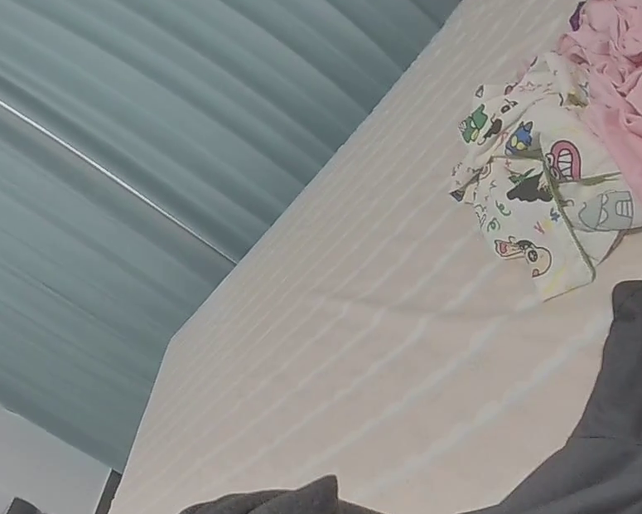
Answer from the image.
Q: Does the camera see the surface at (40, 441) from a shorter distance than the surface at (533, 276)?
A: No
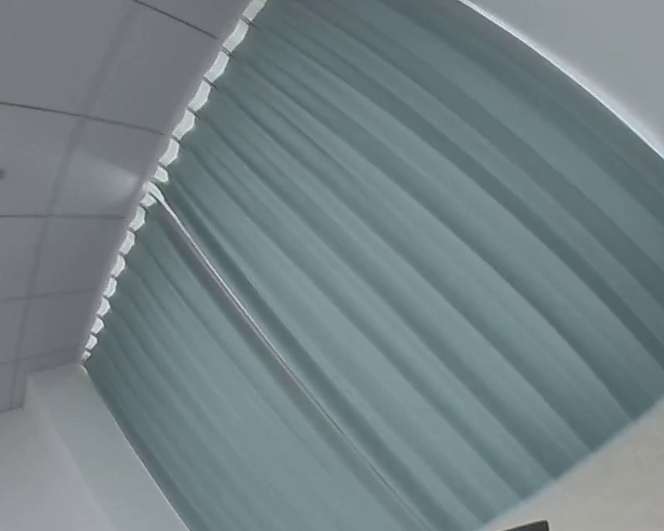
Q: Does the camera see the surface at (67, 68) from a shorter distance than the surface at (61, 317)?
A: Yes
